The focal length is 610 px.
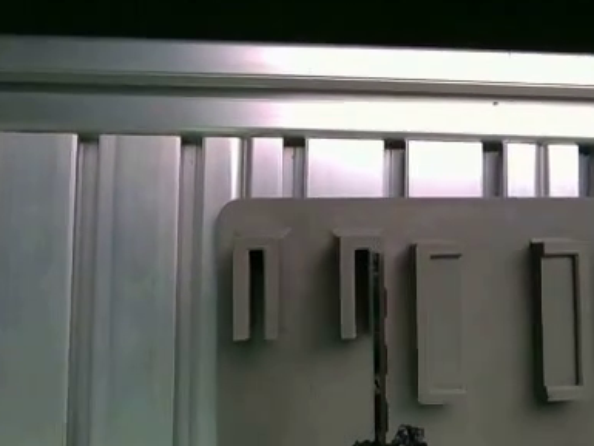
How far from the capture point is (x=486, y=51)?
0.23 m

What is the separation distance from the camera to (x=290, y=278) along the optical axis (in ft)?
0.76

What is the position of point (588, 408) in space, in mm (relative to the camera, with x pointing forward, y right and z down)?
(227, 112, 71)

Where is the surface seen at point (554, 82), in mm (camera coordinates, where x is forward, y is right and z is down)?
(237, 103, -56)

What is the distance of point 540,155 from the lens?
23.9 centimetres

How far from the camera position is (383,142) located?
0.24 meters

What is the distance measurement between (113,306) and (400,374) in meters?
0.11

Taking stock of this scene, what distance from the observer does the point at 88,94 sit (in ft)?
0.78

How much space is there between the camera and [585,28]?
983mm

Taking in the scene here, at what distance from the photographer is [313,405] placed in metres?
0.23

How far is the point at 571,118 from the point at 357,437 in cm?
15.1

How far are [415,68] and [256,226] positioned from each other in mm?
87

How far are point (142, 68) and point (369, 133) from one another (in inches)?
3.56

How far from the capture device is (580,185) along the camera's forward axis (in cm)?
24.0

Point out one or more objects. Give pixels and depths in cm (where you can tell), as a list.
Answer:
- ribbed aluminium counter (36, 323): 23.6 cm
- ram stick (380, 355)
